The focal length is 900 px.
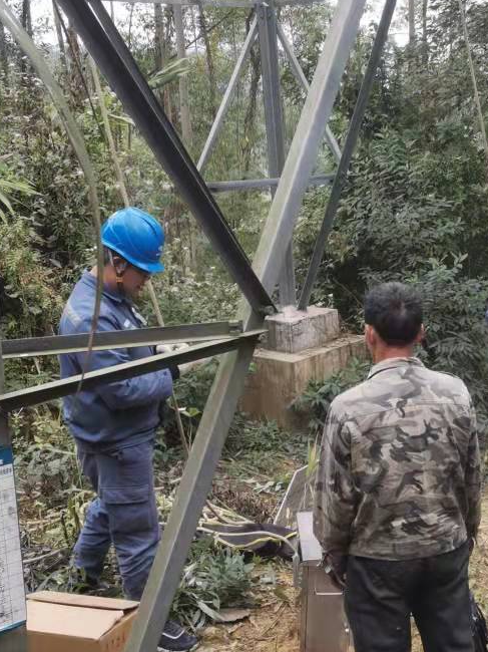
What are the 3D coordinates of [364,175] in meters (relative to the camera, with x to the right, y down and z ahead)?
(1.44, -1.79, 10.74)

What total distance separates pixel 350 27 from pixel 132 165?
8.76m

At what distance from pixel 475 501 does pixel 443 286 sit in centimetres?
614

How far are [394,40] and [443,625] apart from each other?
40.9 ft

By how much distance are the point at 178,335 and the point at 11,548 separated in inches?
30.1

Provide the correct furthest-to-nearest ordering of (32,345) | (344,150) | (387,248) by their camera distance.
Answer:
1. (387,248)
2. (344,150)
3. (32,345)

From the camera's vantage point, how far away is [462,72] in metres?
11.0

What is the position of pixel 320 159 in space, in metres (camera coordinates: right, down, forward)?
(1.11, -2.36, 12.96)

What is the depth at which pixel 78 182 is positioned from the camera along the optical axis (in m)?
9.57

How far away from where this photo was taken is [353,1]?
2.67 metres

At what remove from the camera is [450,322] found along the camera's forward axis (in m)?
9.43

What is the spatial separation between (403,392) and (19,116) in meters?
7.38

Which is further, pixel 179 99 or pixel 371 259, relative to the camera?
pixel 179 99

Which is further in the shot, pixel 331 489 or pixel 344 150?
pixel 344 150

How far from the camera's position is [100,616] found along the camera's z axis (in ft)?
12.8

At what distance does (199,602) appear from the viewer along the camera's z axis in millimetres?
5180

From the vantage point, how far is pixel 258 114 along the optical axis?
1846cm

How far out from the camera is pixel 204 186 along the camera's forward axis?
8.43 ft

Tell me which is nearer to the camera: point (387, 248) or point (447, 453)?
point (447, 453)

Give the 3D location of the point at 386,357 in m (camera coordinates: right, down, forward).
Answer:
(0.56, 0.13, 3.52)

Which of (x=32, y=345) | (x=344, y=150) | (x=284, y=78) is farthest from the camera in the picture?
(x=284, y=78)

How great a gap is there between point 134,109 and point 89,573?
11.4 feet

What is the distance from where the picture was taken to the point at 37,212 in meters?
9.43
